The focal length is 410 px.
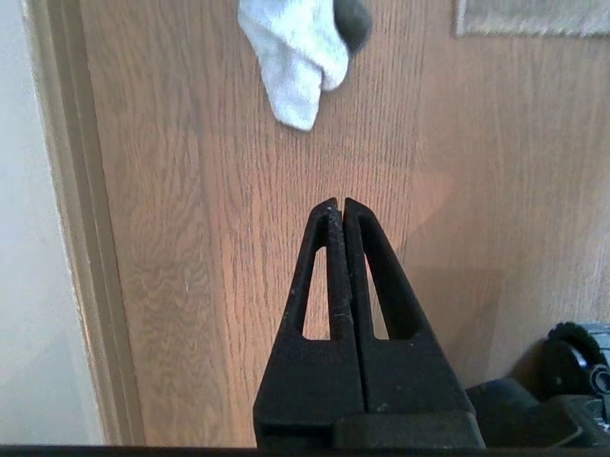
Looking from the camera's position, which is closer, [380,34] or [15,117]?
[15,117]

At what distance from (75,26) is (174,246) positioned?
262 mm

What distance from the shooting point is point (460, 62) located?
45.7 centimetres

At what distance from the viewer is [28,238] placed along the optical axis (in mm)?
394

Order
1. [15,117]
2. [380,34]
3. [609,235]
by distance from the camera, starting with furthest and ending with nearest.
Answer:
[609,235] → [380,34] → [15,117]

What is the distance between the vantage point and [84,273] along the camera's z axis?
46.7 cm

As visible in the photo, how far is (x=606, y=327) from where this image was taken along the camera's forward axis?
18.95 inches

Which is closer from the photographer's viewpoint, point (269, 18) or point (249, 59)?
point (269, 18)

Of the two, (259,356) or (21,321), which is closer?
(21,321)

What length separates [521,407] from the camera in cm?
45.1

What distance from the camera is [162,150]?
0.49 m

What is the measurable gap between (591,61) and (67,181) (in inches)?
22.72

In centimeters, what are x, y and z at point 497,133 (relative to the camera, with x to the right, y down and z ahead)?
(22.3, -11.0, 48.0)

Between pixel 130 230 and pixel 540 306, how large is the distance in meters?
0.54

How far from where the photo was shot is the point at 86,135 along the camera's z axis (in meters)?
0.46

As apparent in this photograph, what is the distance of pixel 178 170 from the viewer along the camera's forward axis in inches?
19.48

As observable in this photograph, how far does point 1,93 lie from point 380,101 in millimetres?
365

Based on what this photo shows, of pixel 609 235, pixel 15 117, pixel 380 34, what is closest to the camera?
pixel 15 117

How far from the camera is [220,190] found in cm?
50.3

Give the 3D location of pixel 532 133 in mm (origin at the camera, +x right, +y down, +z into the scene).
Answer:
(263, -110, 479)

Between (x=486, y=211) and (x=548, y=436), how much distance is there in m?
0.25

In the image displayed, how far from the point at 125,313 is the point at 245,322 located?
0.529ft

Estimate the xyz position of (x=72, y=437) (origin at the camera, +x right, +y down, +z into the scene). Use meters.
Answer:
(-0.272, 0.244, 0.476)
